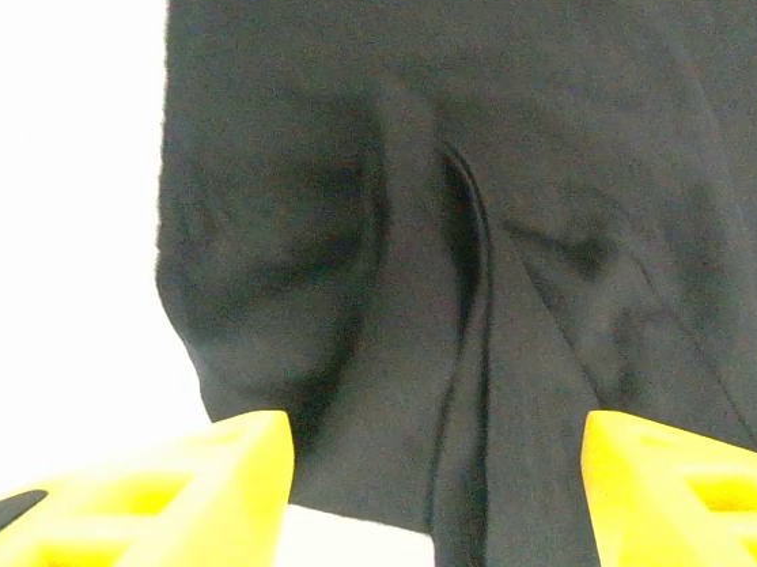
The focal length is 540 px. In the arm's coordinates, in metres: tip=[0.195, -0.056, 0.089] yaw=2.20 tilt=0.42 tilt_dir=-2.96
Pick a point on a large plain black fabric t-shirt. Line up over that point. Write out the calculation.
Large plain black fabric t-shirt: at (508, 176)
Spot straight below the gripper: (391, 339)
Error right in the image ≈ 0.036 m
Error up in the image ≈ 0.050 m
Image right, in the arm's axes = (cos(yaw), sin(yaw)) = (cos(2.20), sin(2.20)) = (-0.589, 0.808)
Image up, in the arm's axes = (-sin(yaw), cos(yaw)) = (-0.808, -0.589)
Move = error right * image right + error up * image up = 0.036 * (-0.589, 0.808) + 0.050 * (-0.808, -0.589) = (-0.062, 0.000) m
Goal = tip + move = (0.195, -0.056) + (-0.062, 0.000) = (0.133, -0.056) m
Distance to move = sqrt((-0.062)^2 + 0.000^2) = 0.062 m
Lined up already (within 0.02 m)? 0.062 >= 0.02, so no
